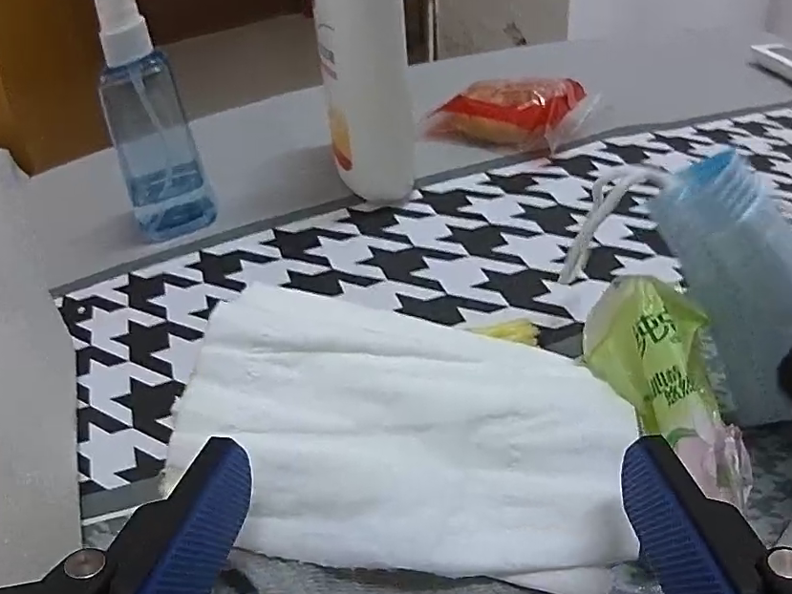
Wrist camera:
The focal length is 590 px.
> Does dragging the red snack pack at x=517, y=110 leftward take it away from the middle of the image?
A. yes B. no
B. no
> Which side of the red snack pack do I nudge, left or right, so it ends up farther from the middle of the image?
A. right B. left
B. left
